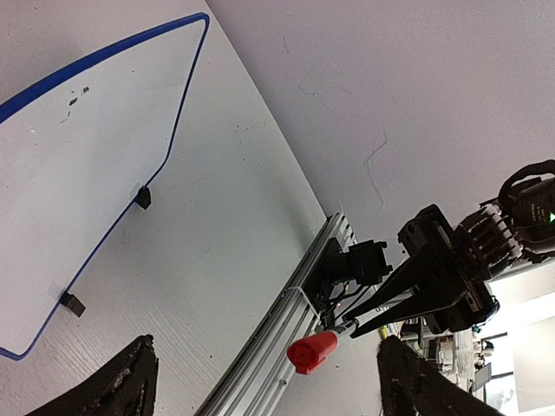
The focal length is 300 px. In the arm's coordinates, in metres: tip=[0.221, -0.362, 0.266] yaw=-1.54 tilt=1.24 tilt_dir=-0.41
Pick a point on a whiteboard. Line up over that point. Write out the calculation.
Whiteboard: at (78, 153)
Where the gripper would land: (72, 342)
Error right in the image ≈ -0.071 m (measured in the arm's xy plane; from this camera angle, the point appears right of the landing spot)
Error up in the image ≈ 0.101 m
Image right, in the arm's axes = (cos(yaw), sin(yaw)) = (cos(-1.54), sin(-1.54)) = (0.031, -1.000)
Image up, in the arm's axes = (-sin(yaw), cos(yaw)) = (1.000, 0.031)
Move = error right × image right + error up × image up = -0.071 × (0.031, -1.000) + 0.101 × (1.000, 0.031) = (0.099, 0.074) m
Goal = tip + move = (0.221, -0.362) + (0.099, 0.074) = (0.320, -0.288) m
Length of the move = √(0.099² + 0.074²) = 0.124 m
Already lined up (within 0.02 m)? 0.124 ≥ 0.02, so no
